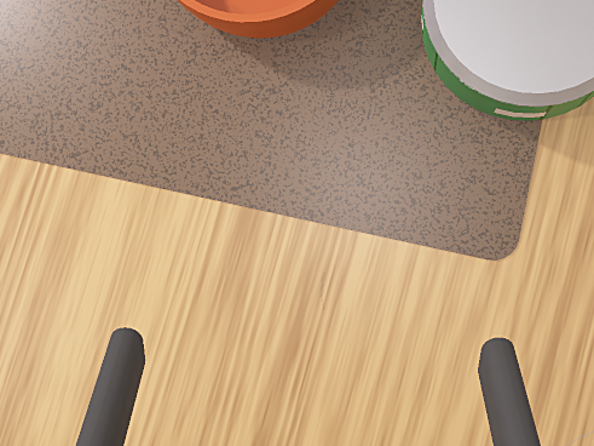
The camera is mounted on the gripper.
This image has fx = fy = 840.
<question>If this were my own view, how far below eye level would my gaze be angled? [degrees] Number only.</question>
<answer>81</answer>
